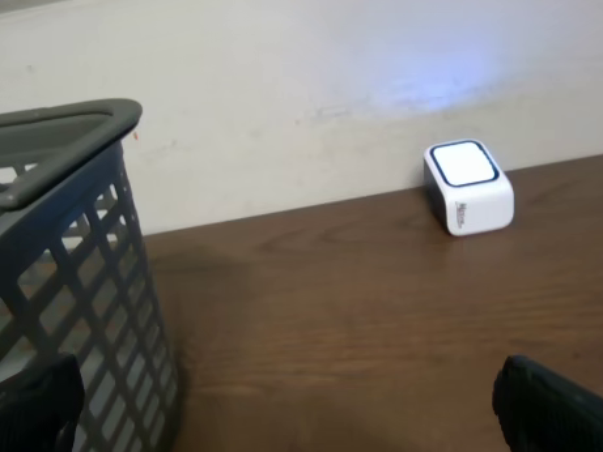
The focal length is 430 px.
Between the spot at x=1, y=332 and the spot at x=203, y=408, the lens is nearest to the spot at x=1, y=332.
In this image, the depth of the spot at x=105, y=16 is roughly 55 cm.
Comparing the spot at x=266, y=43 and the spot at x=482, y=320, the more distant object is the spot at x=266, y=43.
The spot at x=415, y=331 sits 44 cm from the camera.
